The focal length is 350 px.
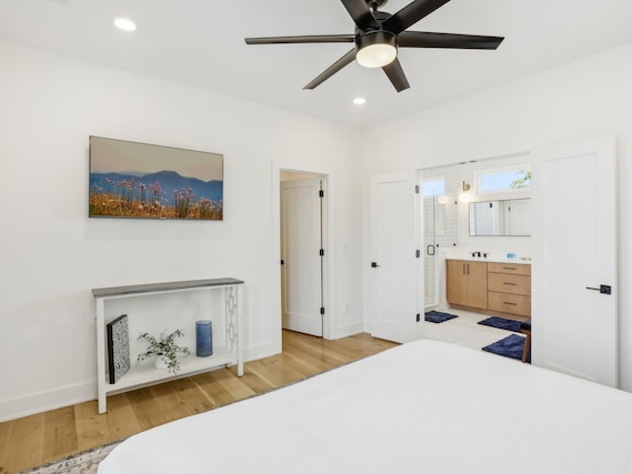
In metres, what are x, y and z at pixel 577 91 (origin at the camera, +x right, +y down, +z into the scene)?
(2.13, -1.19, 2.88)

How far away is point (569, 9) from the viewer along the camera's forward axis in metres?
2.20

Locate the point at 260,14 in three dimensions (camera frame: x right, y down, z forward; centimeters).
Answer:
(-36, -142, 220)

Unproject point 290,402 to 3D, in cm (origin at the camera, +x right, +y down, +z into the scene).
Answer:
(-10, 66, 138)

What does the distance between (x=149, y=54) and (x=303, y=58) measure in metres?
1.21

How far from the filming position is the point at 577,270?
9.15ft

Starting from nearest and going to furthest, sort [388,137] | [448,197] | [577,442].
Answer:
[577,442]
[388,137]
[448,197]

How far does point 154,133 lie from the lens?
305 centimetres

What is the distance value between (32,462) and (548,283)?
152 inches

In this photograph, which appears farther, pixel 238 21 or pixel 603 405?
pixel 238 21

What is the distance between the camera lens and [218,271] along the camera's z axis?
3.41 m

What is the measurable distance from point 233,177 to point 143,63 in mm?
1221

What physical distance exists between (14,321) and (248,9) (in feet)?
8.89

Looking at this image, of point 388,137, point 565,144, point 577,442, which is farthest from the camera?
point 388,137

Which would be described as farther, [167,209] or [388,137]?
[388,137]

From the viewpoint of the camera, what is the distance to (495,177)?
18.9 feet

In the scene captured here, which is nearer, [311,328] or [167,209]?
[167,209]

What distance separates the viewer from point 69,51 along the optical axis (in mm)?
2592

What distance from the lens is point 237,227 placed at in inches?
140

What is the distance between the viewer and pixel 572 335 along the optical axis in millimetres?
2822

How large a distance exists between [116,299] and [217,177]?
1.40 metres

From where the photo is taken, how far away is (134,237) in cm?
294

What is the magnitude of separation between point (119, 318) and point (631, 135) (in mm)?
4165
